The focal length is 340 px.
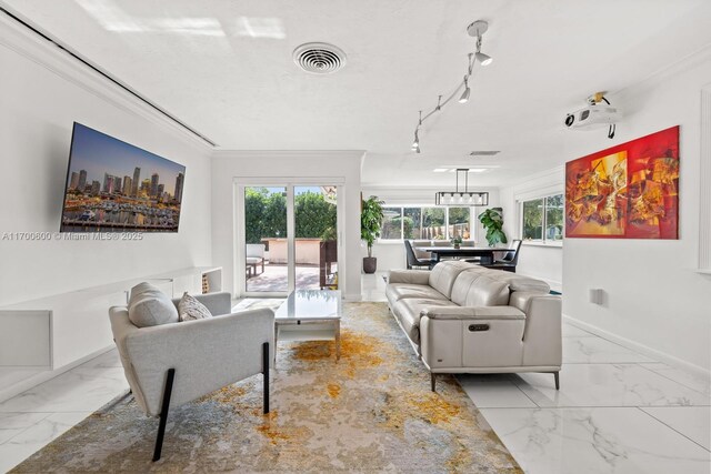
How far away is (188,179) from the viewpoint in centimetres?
489

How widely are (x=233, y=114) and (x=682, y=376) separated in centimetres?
487

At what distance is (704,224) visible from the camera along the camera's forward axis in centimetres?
269

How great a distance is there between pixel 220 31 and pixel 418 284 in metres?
3.52

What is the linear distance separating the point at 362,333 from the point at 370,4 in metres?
3.06

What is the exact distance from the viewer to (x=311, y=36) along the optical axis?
232 centimetres

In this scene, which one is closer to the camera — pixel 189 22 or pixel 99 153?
pixel 189 22

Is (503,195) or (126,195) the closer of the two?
(126,195)

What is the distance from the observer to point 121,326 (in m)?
1.85

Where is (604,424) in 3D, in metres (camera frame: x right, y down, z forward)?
(1.53, 1.15, 2.09)

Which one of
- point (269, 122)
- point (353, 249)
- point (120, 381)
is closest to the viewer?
point (120, 381)

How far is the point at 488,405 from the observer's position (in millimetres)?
2297

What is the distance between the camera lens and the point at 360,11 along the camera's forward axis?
6.73 ft

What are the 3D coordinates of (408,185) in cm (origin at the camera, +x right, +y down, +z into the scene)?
(150, -145, 969)

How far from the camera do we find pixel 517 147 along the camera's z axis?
5.41 m

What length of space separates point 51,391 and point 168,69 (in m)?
2.63

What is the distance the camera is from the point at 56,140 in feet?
8.82

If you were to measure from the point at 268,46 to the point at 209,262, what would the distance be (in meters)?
4.06

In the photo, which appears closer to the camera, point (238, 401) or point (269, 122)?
point (238, 401)

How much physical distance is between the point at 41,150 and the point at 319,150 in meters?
3.50

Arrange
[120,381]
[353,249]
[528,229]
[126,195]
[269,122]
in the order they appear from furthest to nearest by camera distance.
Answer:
1. [528,229]
2. [353,249]
3. [269,122]
4. [126,195]
5. [120,381]

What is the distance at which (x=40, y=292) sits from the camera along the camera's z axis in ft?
8.32

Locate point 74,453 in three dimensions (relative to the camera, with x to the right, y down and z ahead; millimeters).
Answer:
(-1484, 1146, 1801)
